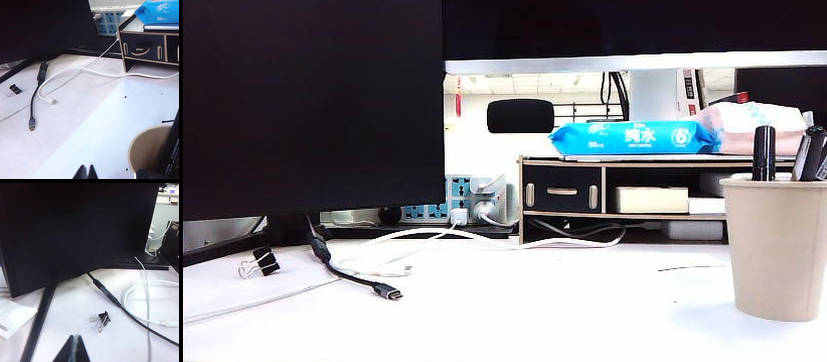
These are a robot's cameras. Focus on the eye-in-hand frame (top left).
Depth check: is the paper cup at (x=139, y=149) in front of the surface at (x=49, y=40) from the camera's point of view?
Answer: Yes.
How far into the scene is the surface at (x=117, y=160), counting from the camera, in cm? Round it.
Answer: Around 31 cm.
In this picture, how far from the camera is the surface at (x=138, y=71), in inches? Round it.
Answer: Around 19 in.
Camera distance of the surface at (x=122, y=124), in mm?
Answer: 365 mm from the camera.
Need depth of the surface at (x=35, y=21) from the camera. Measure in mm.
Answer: Looks like 548 mm.
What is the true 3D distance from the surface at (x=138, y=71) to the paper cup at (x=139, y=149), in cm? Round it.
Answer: That's roughly 30 cm.
